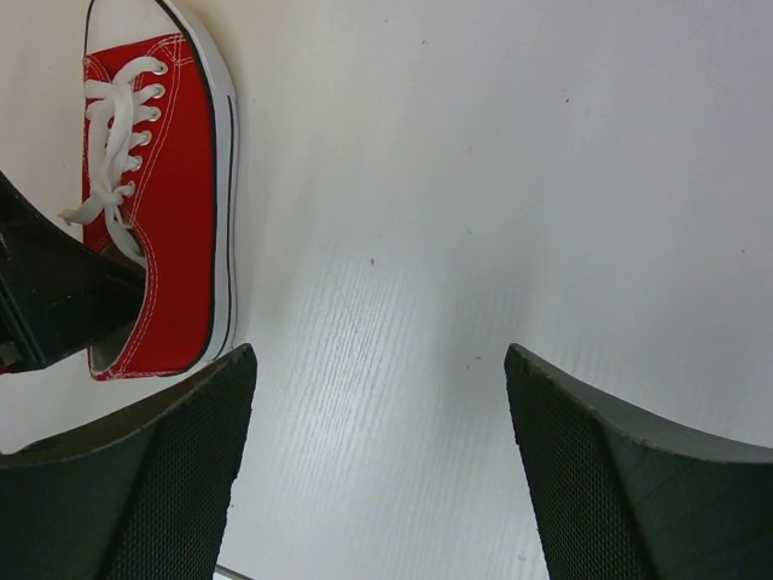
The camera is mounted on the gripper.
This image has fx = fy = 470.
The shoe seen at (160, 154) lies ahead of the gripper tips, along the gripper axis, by 5.8 inches.
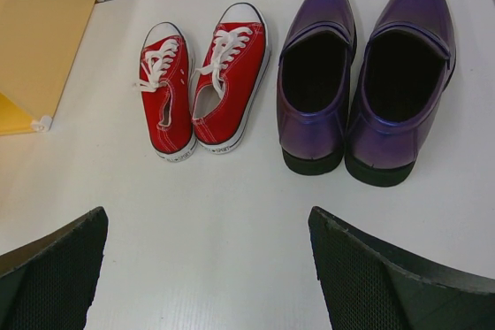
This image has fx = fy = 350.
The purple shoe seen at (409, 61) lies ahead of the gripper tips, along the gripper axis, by 9.0 inches.
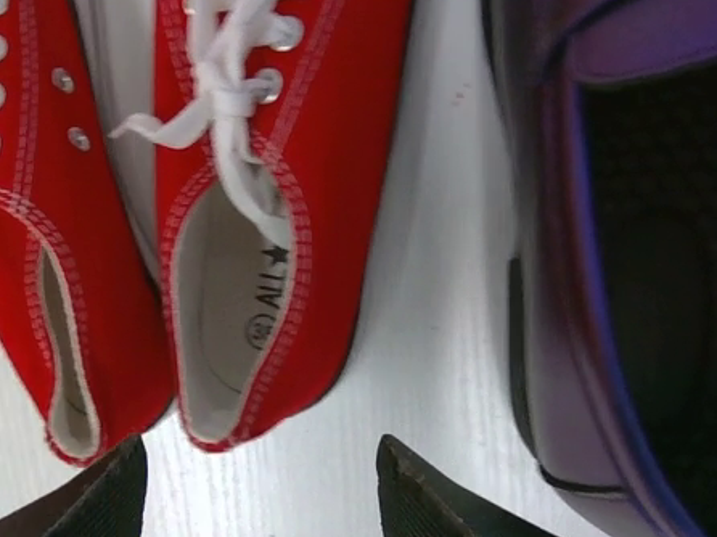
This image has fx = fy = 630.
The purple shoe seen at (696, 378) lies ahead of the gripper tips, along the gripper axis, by 1.3 inches.
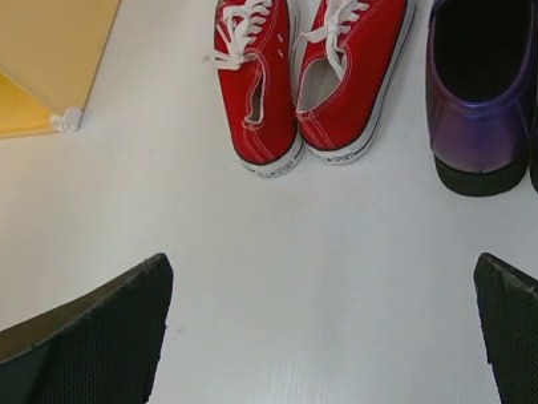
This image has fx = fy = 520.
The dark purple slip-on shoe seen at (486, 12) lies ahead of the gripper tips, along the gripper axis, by 10.8 inches.
